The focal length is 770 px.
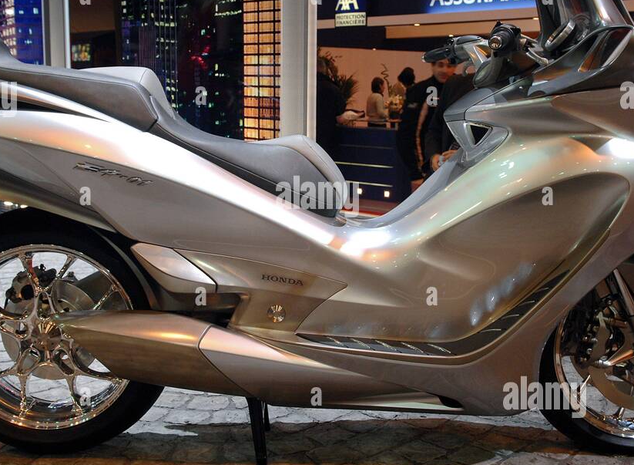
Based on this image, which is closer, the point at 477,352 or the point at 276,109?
the point at 477,352

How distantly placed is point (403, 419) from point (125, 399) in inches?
39.6

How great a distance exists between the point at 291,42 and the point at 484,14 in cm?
627

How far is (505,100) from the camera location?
2404mm

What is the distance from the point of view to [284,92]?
5.29 meters

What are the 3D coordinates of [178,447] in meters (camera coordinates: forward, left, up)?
(2.55, 0.46, -0.71)

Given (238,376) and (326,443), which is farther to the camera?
(326,443)

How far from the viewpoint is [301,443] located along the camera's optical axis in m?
2.56

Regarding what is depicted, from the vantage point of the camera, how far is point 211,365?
2.17 metres

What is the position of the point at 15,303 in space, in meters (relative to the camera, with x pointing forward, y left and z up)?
(2.42, 0.95, -0.22)

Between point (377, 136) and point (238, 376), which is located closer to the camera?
point (238, 376)

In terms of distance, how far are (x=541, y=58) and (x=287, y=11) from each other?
3100 mm

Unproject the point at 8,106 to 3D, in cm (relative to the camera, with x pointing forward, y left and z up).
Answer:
(225, 90, 37)

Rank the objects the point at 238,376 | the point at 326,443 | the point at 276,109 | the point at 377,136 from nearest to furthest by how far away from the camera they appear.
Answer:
the point at 238,376, the point at 326,443, the point at 276,109, the point at 377,136

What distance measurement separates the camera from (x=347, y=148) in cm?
802

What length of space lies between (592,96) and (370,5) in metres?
11.4

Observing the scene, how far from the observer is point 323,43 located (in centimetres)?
1263

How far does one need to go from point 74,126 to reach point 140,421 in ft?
3.75

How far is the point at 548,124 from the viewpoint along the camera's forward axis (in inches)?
90.0

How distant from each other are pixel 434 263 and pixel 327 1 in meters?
12.3

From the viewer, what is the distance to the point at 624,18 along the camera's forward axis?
2.38m

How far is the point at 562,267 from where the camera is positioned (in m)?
2.29

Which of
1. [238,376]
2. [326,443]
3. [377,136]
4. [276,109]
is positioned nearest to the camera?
[238,376]
